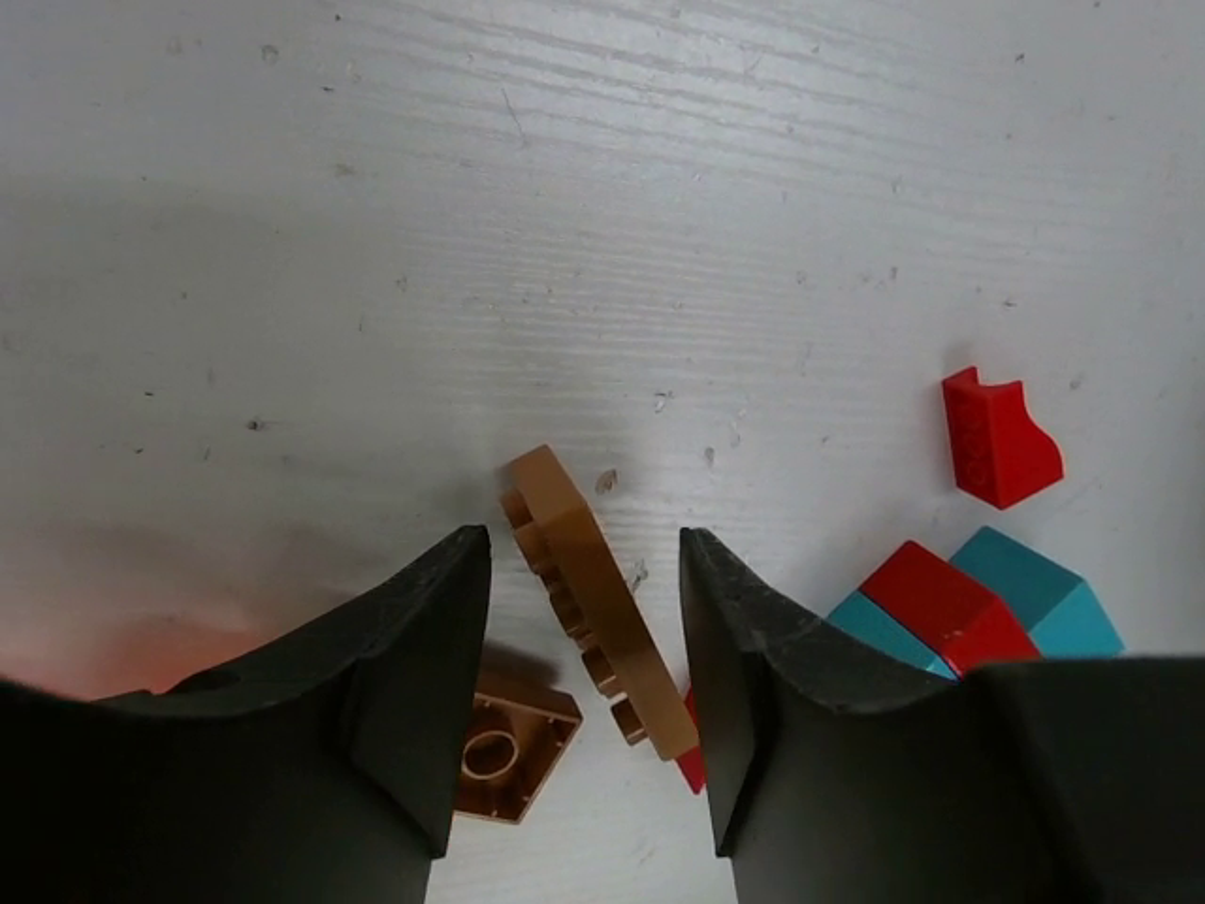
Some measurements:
Input: If x-coordinates increased from the right edge toward the left edge, would the brown lego at (558, 535) have a higher x-coordinate than the red block at (955, 616)?
Output: yes
Input: Of the two upright gridlines in a rule-of-thirds overlay, which one, right or left, is closer to the red block at (955, 616)?
Output: right
